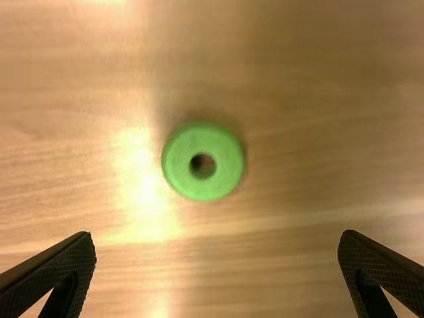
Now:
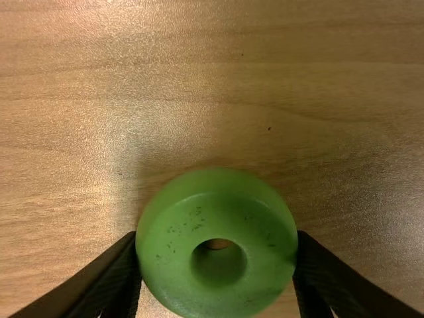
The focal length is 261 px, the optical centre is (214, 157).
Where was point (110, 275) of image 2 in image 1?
on the gripper
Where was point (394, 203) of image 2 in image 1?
[284, 143]
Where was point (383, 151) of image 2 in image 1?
[274, 114]
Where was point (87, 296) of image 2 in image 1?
on the gripper
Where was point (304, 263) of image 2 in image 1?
on the gripper
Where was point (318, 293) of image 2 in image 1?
on the gripper
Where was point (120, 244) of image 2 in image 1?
on the gripper
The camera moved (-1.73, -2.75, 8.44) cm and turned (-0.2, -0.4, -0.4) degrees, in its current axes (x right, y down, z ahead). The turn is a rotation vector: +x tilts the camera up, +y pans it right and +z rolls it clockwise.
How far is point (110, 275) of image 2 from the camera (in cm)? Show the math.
In image 1: it moves with the camera, so can't triangulate
Estimated depth ≈ 6.7 cm
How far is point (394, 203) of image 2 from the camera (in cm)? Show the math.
In image 1: (284, 143)
Lens distortion: small
Without the rotation = (284, 143) rotated by (0.2, 0.4, 0.4) degrees = (286, 143)
Shift in x = 286 - 394 = -108 px
Pixels from centre = 286 - 214 = 72 px
Depth = (focal length × move right - pixels from centre × move ahead) / shift = (261 × (-1.73) - 72 × 8.44) / (-108) = (-451.53 - 607.68) / (-108) = -1059.21 / (-108) = 9.8 cm
